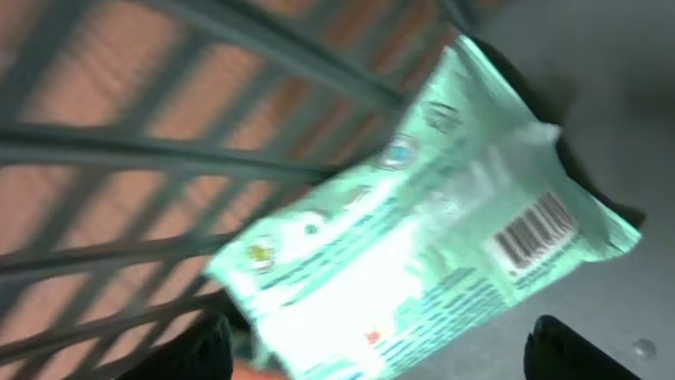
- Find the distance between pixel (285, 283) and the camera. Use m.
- ~0.150 m
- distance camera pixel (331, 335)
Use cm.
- ~14.5 cm
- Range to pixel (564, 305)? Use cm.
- ~15.8 cm
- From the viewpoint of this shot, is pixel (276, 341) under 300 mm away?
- yes
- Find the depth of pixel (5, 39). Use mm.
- ~68 mm
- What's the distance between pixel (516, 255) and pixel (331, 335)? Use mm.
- ~61 mm
